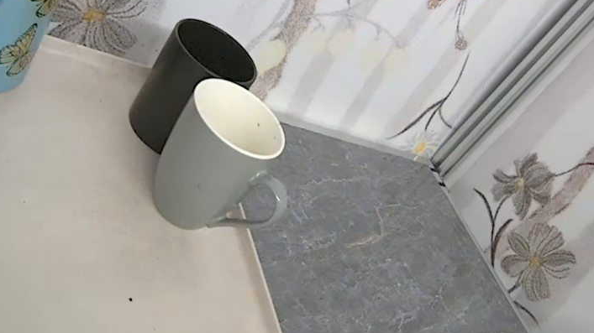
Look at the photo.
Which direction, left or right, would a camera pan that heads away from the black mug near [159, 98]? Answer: right
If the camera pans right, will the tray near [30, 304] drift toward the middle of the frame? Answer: no
